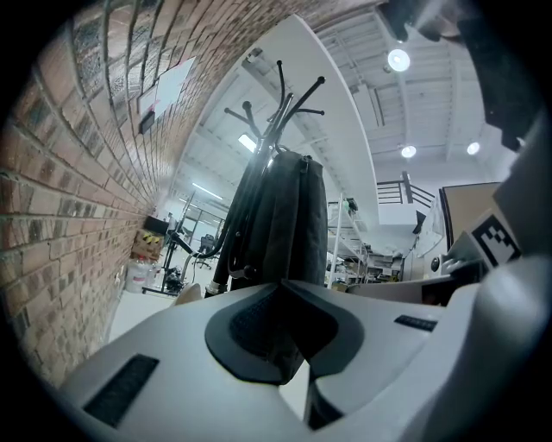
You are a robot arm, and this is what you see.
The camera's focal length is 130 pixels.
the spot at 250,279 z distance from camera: 0.167 meters
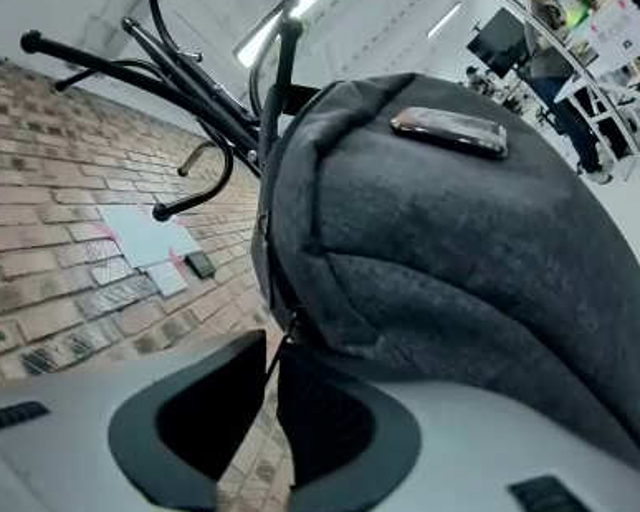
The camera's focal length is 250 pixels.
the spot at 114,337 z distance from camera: 0.382 meters
